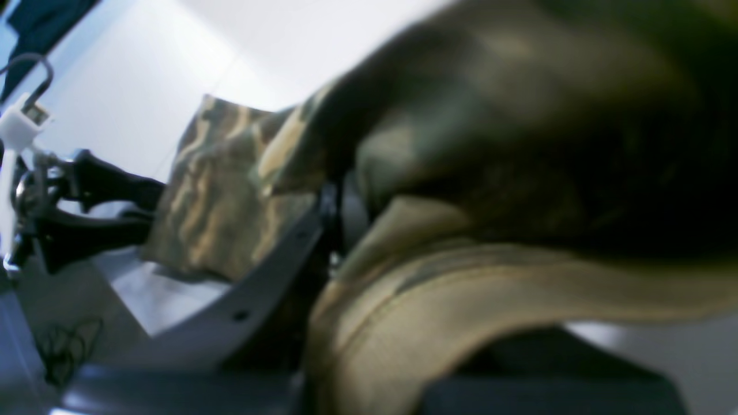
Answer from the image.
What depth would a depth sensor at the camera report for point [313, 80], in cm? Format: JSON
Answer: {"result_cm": 32.5}
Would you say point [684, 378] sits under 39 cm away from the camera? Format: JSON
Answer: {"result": true}
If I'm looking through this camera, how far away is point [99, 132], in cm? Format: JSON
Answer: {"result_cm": 40.8}
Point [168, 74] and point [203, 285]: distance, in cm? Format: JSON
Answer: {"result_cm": 28.1}
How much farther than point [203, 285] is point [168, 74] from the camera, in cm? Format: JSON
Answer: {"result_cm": 9.8}
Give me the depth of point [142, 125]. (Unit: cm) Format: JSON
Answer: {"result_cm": 38.7}
